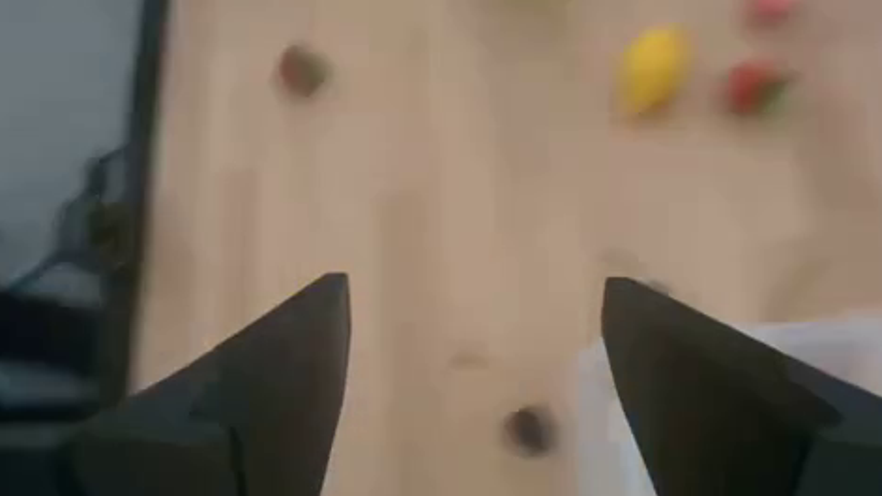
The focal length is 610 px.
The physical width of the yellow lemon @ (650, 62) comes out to 42 mm.
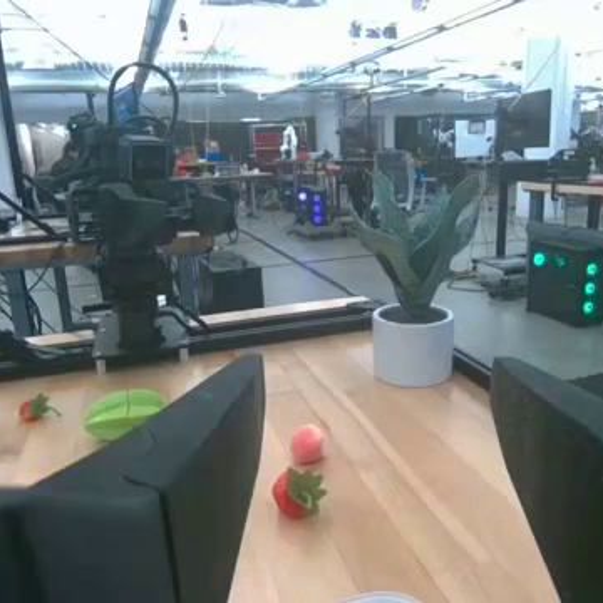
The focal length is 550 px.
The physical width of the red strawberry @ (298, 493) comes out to 34 mm.
